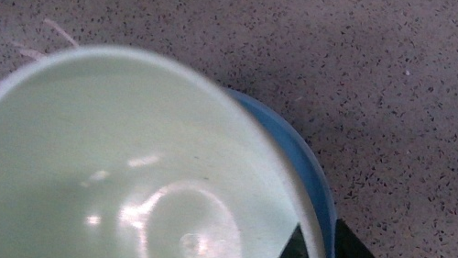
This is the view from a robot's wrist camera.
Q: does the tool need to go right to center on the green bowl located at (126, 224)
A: No.
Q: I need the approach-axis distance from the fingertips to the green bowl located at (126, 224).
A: 1.6 inches.
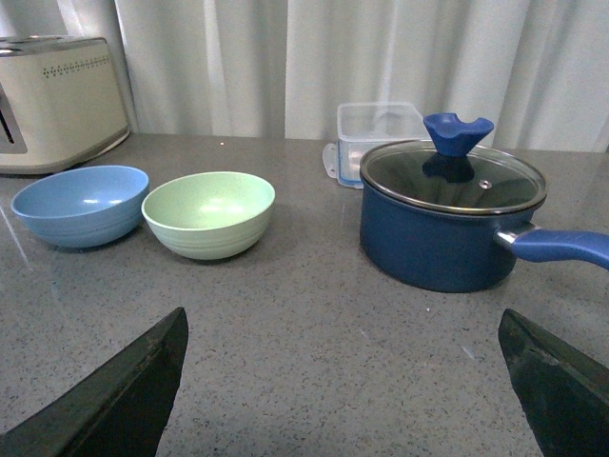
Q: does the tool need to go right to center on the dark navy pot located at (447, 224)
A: Yes.
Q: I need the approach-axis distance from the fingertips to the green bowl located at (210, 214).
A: 12.5 inches.
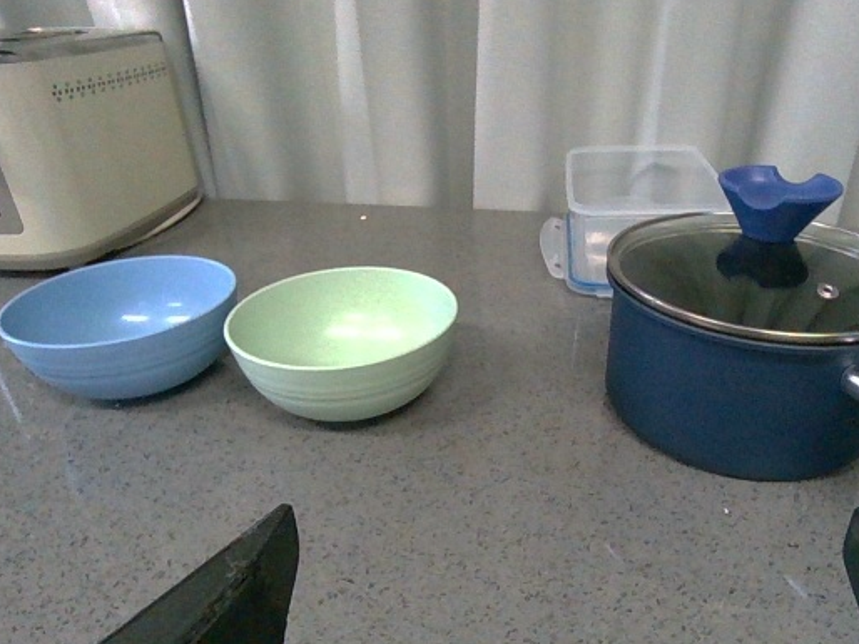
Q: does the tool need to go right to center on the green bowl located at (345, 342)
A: No.
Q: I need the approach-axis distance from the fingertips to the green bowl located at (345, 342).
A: 12.5 inches.
